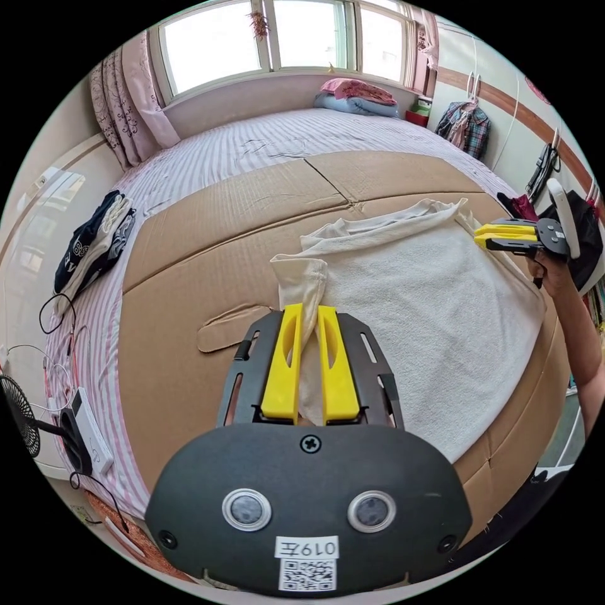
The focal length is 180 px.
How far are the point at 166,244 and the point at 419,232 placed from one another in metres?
0.738

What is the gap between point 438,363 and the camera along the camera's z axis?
258mm

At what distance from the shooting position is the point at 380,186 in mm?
483

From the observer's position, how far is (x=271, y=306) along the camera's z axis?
0.330 metres

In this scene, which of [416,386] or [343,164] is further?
[343,164]

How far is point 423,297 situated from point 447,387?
182 mm

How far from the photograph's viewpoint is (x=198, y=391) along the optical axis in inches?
10.63

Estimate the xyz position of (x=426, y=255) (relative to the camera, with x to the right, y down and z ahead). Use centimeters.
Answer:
(28.8, -12.5, 35.4)

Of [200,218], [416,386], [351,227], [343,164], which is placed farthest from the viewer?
[343,164]

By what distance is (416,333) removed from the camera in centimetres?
28.0

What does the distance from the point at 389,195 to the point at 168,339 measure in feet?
2.379

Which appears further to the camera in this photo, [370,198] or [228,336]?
[370,198]

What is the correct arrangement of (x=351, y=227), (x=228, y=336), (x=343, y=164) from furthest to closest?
(x=343, y=164) > (x=351, y=227) > (x=228, y=336)

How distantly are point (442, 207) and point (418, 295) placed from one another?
1.306 feet

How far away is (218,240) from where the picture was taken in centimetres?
41.4

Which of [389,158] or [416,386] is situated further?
[389,158]

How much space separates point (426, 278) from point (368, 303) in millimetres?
157

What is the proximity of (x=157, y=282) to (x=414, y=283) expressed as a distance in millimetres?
629

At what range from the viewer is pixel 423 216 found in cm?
39.6

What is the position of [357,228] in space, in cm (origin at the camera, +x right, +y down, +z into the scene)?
(12.5, -19.2, 39.2)

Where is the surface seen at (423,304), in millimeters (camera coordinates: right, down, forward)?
(229, -7, 301)

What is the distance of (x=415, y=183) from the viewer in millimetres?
505

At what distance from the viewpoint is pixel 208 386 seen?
27.4 centimetres
